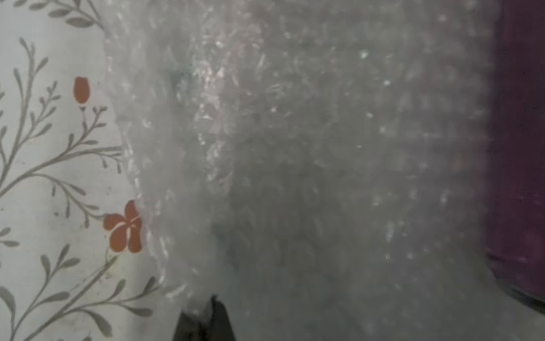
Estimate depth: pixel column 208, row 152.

Approximately 12.4 cm.

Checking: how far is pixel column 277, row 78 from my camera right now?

Approximately 12.1 cm.

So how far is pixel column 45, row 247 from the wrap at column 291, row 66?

Approximately 10.6 cm.

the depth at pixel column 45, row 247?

Approximately 11.3 cm.

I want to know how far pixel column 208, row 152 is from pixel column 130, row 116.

Approximately 3.1 cm.

